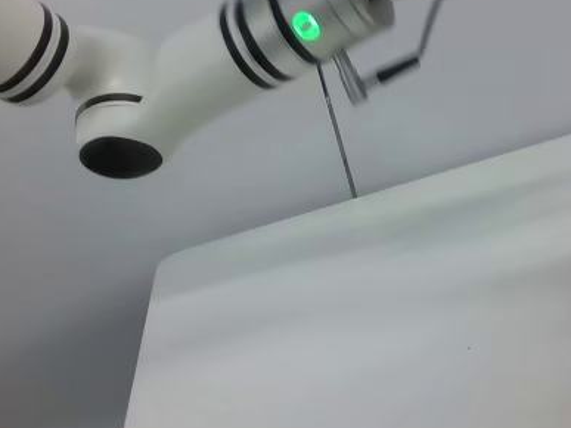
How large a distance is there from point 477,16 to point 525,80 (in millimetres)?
76

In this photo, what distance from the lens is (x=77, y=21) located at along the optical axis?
2.525ft

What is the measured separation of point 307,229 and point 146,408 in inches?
10.57

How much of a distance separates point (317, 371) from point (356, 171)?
0.308 metres

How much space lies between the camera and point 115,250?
0.826 m

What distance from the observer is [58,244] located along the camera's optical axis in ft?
2.692

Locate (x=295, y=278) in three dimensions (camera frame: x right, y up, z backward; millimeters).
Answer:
(8, -50, -694)

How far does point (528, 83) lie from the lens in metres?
0.809

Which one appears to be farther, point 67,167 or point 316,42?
point 67,167

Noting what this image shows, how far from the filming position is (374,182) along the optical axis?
0.828 meters

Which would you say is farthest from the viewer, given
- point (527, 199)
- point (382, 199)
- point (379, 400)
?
point (382, 199)

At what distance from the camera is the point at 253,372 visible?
0.571 m

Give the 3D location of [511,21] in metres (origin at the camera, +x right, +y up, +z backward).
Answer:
(0.204, 0.174, -0.792)

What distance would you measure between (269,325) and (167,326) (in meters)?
0.090

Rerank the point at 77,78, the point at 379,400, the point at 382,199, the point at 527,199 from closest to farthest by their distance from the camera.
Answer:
the point at 379,400 < the point at 77,78 < the point at 527,199 < the point at 382,199

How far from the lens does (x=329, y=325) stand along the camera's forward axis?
0.603 m

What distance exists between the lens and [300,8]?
0.534 m

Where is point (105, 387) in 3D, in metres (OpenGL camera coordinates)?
(-0.168, -0.162, -0.863)

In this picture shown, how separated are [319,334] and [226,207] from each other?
0.256 m

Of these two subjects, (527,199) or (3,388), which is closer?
(527,199)

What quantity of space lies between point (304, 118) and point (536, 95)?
0.709 ft

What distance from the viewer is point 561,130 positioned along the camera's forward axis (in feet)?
2.705

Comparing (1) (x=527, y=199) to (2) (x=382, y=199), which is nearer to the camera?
(1) (x=527, y=199)
